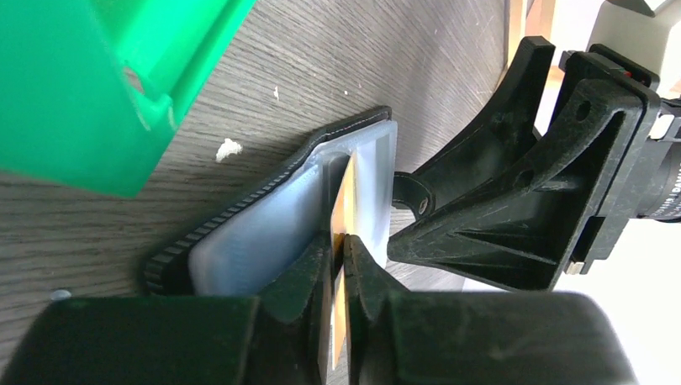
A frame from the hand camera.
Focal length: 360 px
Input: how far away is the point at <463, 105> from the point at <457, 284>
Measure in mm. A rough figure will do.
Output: About 305 millimeters
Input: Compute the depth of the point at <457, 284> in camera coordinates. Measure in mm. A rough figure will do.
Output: About 530 millimeters
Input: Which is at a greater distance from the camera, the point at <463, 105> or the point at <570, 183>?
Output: The point at <463, 105>
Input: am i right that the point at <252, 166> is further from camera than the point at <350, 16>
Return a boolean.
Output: False
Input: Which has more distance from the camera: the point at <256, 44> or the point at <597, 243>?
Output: The point at <597, 243>
